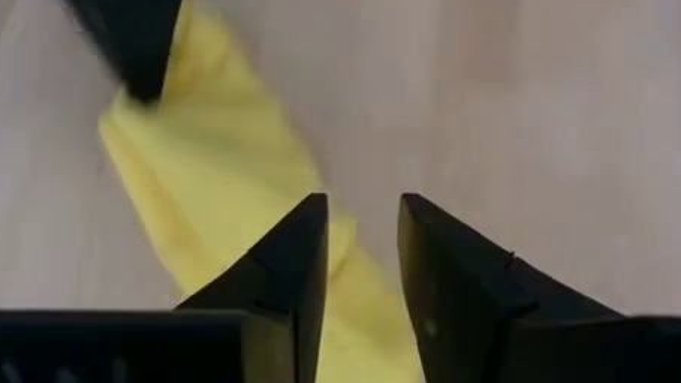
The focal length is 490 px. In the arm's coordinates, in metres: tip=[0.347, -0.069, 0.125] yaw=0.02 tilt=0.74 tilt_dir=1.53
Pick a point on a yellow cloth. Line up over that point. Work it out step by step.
Yellow cloth: at (211, 157)
Where the gripper would land: (325, 283)
Gap right in the picture ≈ -0.053 m
Gap up in the picture ≈ 0.052 m
Picture right, in the arm's axes = (cos(yaw), sin(yaw)) = (cos(0.02), sin(0.02)) = (1.000, 0.020)
Picture up, in the arm's axes = (-sin(yaw), cos(yaw)) = (-0.020, 1.000)
Move = gap right * picture right + gap up * picture up = -0.053 * (1.000, 0.020) + 0.052 * (-0.020, 1.000) = (-0.054, 0.051) m
Goal = tip + move = (0.347, -0.069) + (-0.054, 0.051) = (0.293, -0.018) m
Distance to move = sqrt((-0.054)^2 + 0.051^2) = 0.074 m
Lined up before moving (within 0.02 m)? 0.074 >= 0.02, so no
